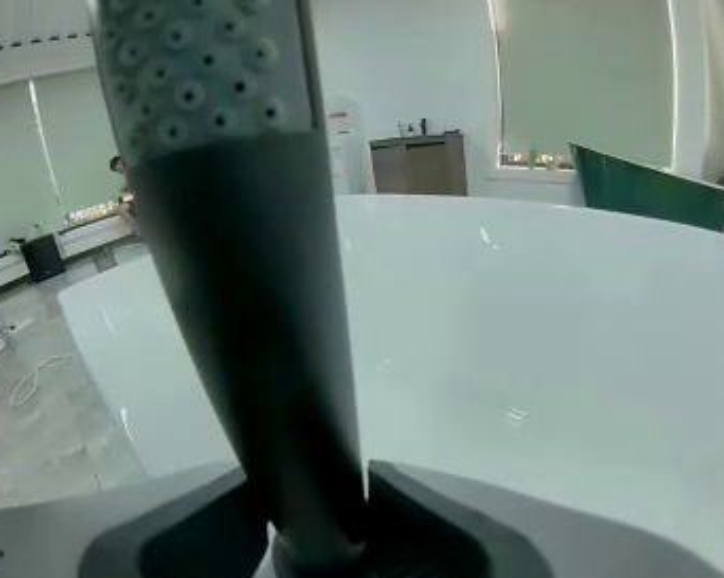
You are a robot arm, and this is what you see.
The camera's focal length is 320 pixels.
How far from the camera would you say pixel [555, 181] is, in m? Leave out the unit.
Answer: 2.928
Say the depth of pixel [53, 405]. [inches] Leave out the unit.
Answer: 36.7
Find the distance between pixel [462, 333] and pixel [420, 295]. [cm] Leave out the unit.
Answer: 14.7
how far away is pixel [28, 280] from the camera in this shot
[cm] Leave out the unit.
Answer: 290.0
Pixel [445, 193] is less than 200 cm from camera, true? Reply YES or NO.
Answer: NO
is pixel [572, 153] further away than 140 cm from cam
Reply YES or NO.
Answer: YES
